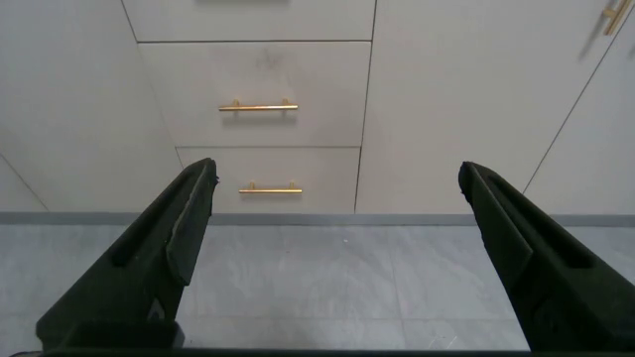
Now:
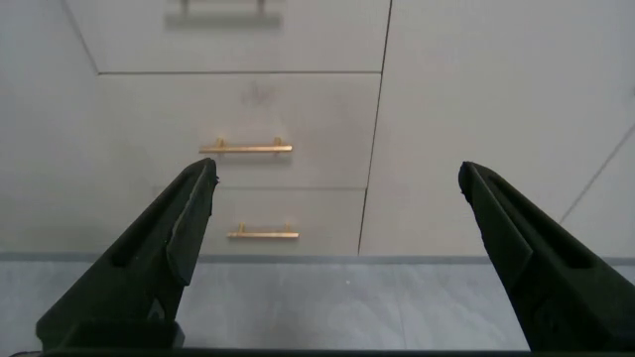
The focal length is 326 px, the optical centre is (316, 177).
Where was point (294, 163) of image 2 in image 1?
[298, 122]
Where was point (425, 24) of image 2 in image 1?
out of view
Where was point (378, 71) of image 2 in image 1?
[369, 40]
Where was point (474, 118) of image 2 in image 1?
[453, 83]
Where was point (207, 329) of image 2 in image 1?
[220, 277]
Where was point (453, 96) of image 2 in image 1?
[434, 63]
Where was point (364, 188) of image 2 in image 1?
[359, 146]
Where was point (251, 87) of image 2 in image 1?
[263, 52]
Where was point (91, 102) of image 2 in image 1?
[129, 65]
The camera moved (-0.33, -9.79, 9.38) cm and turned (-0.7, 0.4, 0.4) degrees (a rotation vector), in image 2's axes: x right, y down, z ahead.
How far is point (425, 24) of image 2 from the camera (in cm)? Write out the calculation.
Match in image 1: out of view, so can't triangulate
Estimated depth ~ 44.6 cm
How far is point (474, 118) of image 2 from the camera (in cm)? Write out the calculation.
Match in image 1: (453, 83)
Lens distortion: small
Corrected for the turn = (453, 83) rotated by (0.7, -0.4, -0.4) degrees = (450, 78)
Parallax in y = 78 - 118 = -40 px
Pixels from centre = 78 - 177 = -99 px
Depth = (focal length * move down - pixels from centre * move ahead) / parallax = (326 * (-9.79) - (-99) * 9.38) / (-40) = (-3191.54 - (-928.62)) / (-40) = -2262.92 / (-40) = 56.6 cm
